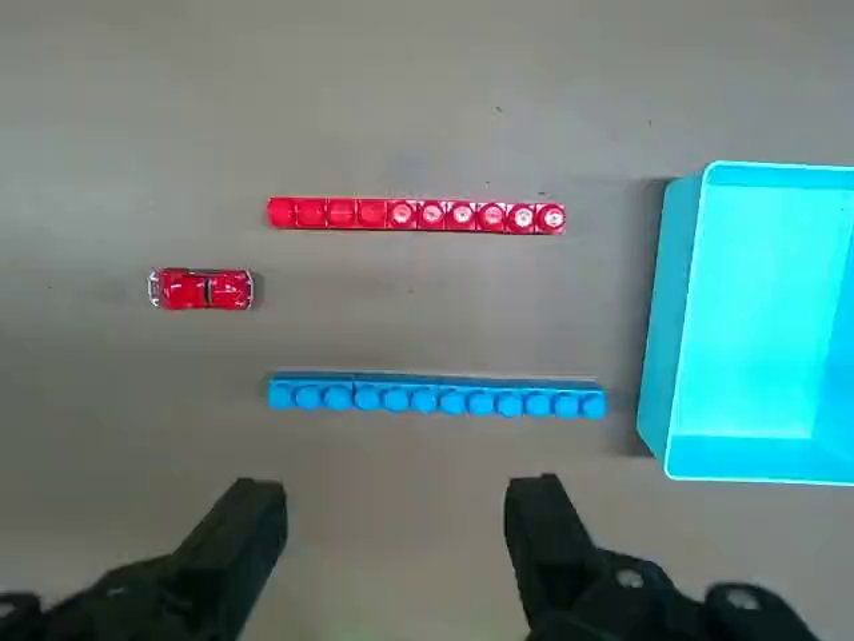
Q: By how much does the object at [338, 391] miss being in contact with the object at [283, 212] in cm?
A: 16
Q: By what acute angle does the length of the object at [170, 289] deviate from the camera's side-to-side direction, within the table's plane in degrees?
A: 1
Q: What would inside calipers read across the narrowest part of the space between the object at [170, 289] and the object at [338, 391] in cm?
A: 8
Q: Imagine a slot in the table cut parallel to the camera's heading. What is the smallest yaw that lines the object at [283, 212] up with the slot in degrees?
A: 85
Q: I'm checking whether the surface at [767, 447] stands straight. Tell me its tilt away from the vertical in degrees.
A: 8
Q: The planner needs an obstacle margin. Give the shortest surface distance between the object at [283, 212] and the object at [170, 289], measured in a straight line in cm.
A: 6
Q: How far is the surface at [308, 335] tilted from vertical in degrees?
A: 90
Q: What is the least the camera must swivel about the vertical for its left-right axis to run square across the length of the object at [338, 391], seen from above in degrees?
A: 84
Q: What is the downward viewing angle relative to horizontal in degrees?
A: 80
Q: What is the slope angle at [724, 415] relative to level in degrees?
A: 1
